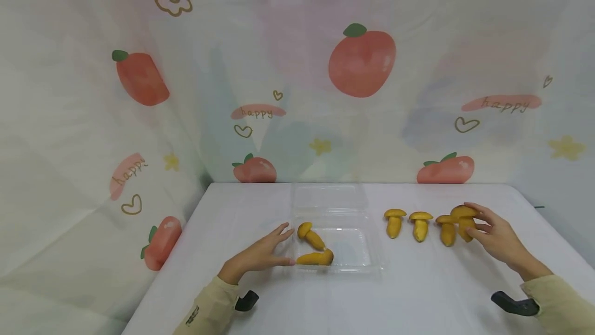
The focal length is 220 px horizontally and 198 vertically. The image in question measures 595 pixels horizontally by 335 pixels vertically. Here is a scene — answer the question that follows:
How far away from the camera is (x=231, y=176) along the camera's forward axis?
2.688 ft

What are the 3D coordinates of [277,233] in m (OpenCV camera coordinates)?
(-0.022, 0.175, 0.536)

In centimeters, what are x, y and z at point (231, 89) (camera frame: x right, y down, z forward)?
(-14.6, -23.1, 59.8)

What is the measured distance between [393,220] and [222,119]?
1.919 feet

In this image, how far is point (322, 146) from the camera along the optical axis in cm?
67.9

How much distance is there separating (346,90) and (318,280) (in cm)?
50.9

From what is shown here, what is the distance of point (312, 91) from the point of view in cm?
56.0

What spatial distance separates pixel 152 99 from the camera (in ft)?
2.056

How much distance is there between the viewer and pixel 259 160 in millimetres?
765

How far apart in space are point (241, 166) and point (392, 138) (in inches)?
19.18

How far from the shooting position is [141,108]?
1.956ft

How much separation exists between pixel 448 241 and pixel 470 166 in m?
0.280

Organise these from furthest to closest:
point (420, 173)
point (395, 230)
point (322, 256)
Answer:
point (420, 173) > point (395, 230) > point (322, 256)

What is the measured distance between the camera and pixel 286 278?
54.4cm

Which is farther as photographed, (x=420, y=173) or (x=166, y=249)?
(x=420, y=173)

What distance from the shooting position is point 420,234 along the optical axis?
57.8 centimetres

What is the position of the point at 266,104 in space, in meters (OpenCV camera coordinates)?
(-0.054, -0.193, 0.615)

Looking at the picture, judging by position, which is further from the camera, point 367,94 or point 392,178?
point 392,178

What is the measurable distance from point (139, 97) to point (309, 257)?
0.636 m

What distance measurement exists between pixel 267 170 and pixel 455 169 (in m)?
0.592

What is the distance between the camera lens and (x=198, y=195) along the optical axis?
83.1cm

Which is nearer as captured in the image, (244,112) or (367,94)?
(367,94)

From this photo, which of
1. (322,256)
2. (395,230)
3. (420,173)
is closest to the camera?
(322,256)
